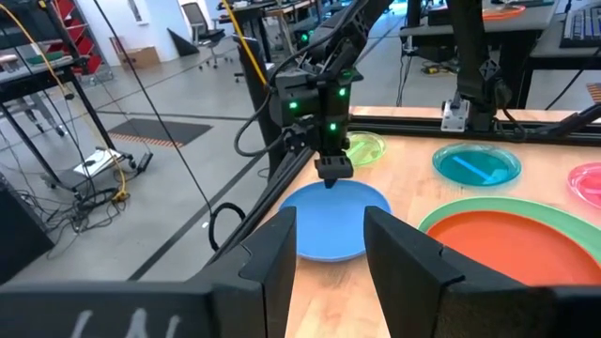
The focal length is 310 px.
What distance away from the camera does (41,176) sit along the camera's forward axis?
281.7cm

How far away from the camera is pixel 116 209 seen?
7.791 ft

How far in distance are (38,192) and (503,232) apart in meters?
3.544

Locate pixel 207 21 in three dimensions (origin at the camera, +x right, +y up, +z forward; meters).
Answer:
(-1.937, 3.045, 6.089)

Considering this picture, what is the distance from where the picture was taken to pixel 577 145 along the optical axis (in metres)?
0.614

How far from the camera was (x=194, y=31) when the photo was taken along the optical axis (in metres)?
6.151

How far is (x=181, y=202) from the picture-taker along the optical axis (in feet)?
7.587

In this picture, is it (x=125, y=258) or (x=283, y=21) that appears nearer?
(x=125, y=258)

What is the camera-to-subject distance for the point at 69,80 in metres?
2.357

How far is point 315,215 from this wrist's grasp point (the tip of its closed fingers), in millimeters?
449

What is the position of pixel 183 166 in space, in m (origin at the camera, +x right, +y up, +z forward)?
(-1.105, 0.051, 2.806)

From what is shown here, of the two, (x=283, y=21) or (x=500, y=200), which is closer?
(x=500, y=200)

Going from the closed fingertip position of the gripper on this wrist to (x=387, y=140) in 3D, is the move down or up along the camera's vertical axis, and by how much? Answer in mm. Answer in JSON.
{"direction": "up", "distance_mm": 99}

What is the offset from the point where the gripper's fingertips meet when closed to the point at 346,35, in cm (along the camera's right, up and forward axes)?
(5.2, 21.4, 32.1)

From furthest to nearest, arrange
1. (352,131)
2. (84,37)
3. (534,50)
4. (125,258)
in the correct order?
(84,37) → (125,258) → (534,50) → (352,131)

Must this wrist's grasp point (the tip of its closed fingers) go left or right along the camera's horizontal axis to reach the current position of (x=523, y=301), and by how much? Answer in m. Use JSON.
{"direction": "right", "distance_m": 0.018}

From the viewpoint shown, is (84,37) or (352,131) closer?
(352,131)

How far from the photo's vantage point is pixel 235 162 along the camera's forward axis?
105.44 inches

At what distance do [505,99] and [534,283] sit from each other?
413 millimetres

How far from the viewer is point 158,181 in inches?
104.29

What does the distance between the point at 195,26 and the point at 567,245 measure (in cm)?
689.9

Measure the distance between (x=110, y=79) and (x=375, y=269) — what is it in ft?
23.477

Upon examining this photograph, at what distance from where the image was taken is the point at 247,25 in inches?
147.10

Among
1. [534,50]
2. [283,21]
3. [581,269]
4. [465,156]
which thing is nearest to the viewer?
[581,269]

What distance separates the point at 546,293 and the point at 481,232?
49.6 centimetres

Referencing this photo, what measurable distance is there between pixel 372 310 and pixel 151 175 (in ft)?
9.212

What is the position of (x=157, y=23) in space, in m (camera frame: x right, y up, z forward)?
(-2.997, 3.047, 6.193)
